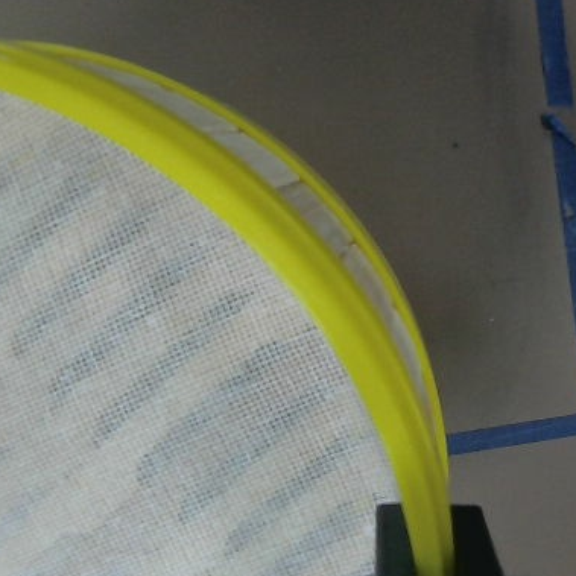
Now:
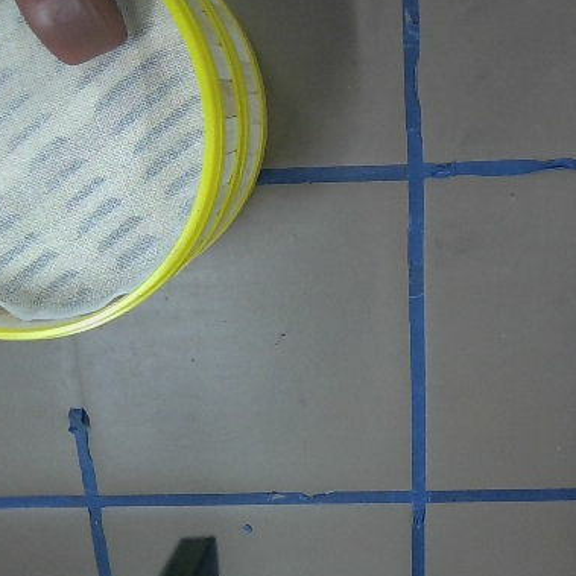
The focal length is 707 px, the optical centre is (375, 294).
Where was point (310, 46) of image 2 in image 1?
[429, 270]
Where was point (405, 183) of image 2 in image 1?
out of view
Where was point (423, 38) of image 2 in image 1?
out of view
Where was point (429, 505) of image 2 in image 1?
out of view
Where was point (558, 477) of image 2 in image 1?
out of view
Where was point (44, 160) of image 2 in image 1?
[64, 566]
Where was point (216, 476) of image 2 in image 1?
out of view
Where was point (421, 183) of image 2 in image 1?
out of view
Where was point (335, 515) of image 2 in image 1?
out of view
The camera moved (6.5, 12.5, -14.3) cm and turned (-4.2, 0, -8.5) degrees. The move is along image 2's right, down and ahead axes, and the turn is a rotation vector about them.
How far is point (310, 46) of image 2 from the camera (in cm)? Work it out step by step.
In image 1: (429, 270)
Lens distortion: small
With the camera's turn undone = (429, 270) rotated by (4.2, 0, 8.5) degrees = (436, 226)
Parallax in y = 226 - 46 = 180 px
Pixels from centre = 226 - 294 = -68 px
Depth = (focal length · move down - pixels from centre · move ahead) / parallax = (707 · 12.5 - (-68) · (-14.3)) / 180 = (8837.5 - 972.4) / 180 = 7865.1 / 180 = 43.7 cm
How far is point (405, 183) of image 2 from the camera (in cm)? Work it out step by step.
In image 1: out of view, so can't triangulate
Depth ≈ 45.6 cm
